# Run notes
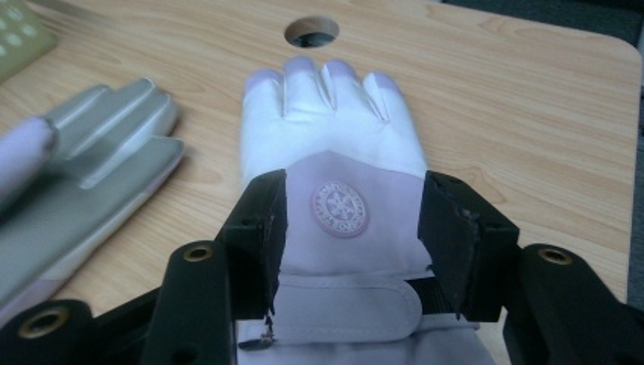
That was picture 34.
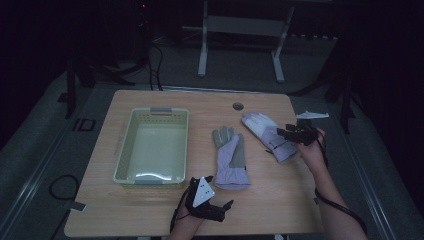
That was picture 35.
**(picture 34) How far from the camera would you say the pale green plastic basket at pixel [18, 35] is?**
28.8 cm

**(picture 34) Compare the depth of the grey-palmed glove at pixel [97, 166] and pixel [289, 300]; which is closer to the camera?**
Pixel [289, 300]

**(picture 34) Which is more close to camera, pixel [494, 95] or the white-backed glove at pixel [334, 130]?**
The white-backed glove at pixel [334, 130]

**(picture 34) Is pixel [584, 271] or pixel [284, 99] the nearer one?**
Pixel [584, 271]

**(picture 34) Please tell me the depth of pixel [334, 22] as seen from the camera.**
30.3 cm

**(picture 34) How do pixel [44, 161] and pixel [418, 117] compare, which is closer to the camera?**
Pixel [44, 161]

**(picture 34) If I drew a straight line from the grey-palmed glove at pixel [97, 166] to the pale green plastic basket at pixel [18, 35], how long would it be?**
19.6 cm

